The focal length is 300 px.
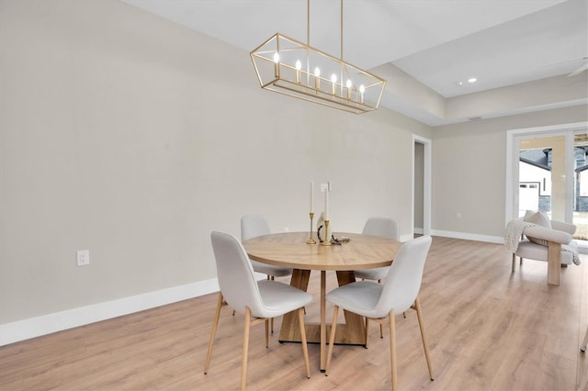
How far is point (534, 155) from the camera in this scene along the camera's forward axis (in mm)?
5621

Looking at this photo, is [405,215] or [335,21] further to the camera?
[405,215]

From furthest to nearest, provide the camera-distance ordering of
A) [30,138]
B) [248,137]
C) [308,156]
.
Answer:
[308,156], [248,137], [30,138]

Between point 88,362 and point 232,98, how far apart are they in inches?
101

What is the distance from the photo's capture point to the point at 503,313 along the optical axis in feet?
8.54

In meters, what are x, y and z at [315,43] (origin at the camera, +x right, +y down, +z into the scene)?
(0.23, -1.61, 3.16)

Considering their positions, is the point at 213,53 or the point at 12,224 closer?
the point at 12,224

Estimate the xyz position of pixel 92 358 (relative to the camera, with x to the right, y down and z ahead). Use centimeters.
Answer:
(-127, 103, 187)

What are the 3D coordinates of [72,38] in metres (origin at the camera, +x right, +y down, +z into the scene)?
(-1.68, -1.19, 2.25)

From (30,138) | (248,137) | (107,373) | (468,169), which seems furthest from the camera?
(468,169)

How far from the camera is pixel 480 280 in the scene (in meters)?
3.55

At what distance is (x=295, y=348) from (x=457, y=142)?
620 cm

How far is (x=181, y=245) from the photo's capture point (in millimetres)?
2865

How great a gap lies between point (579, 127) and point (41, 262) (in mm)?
7558

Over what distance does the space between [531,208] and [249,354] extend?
6.12 m

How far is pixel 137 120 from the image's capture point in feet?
8.46

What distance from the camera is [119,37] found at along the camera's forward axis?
2.47m

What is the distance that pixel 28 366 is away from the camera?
5.82ft

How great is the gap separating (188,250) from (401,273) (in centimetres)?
213

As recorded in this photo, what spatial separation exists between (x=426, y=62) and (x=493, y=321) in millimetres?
3644

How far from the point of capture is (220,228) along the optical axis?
315 centimetres

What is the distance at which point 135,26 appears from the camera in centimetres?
256

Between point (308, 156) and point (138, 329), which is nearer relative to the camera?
point (138, 329)
